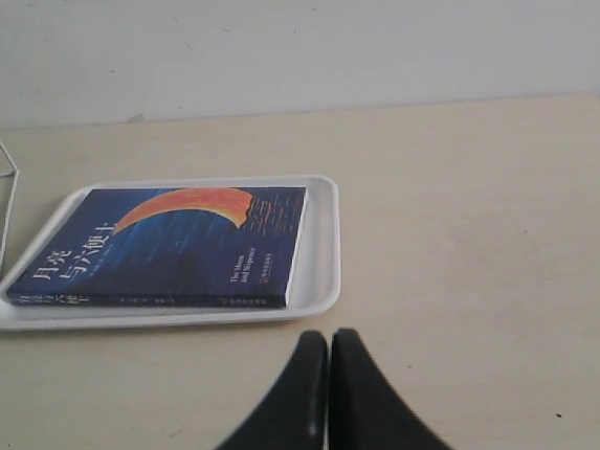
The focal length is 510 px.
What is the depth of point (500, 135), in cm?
59.2
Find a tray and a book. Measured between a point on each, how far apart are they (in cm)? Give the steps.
Tray: at (315, 290), depth ≈ 39.0 cm
Book: at (194, 246), depth ≈ 42.3 cm
Gap across the image ≈ 10.5 cm
Depth gap = 42.3 - 39.0 = 3.3 cm
Total distance = √(gap across the image² + depth gap²) = √(10.5² + 3.3²) = 11.0 cm
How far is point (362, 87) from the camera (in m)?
0.655
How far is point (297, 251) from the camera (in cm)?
42.3
